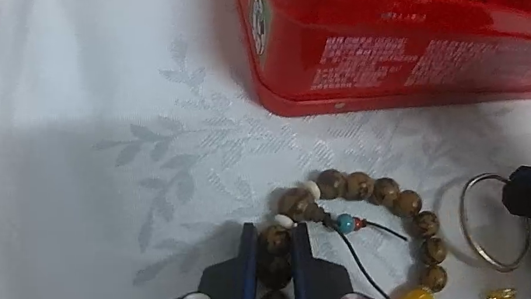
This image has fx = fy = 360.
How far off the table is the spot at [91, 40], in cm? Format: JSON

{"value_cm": 0.0}

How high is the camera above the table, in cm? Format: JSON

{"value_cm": 13.0}

